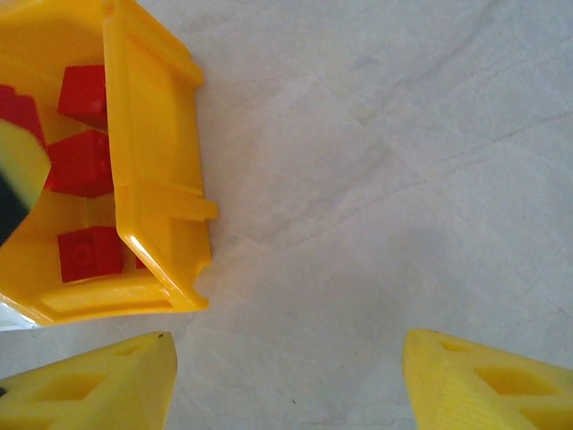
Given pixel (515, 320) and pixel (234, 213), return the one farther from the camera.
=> pixel (234, 213)
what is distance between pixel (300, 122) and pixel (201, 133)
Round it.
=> 7 centimeters
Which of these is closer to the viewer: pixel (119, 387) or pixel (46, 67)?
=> pixel (119, 387)
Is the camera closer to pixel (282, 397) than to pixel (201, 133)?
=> yes
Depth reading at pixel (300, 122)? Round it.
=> 21 centimeters
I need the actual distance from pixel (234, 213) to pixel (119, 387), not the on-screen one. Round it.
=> 16 centimeters
